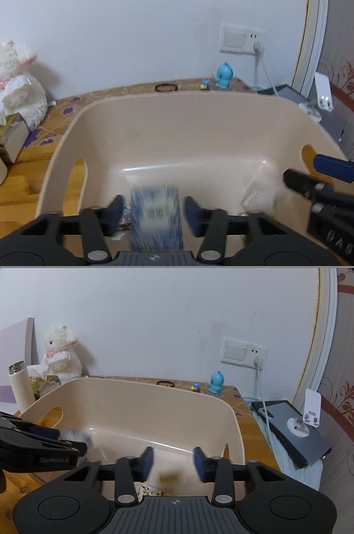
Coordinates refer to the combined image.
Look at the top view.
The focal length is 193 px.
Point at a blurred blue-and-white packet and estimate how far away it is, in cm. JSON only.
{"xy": [156, 217], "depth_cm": 13.3}
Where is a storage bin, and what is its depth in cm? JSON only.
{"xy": [180, 129], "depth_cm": 25.6}
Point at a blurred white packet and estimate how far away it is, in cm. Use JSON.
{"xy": [259, 199], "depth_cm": 24.0}
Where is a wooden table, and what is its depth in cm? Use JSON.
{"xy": [0, 191], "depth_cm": 26.6}
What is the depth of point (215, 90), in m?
0.481
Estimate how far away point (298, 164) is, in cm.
22.1
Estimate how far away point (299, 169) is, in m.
0.218
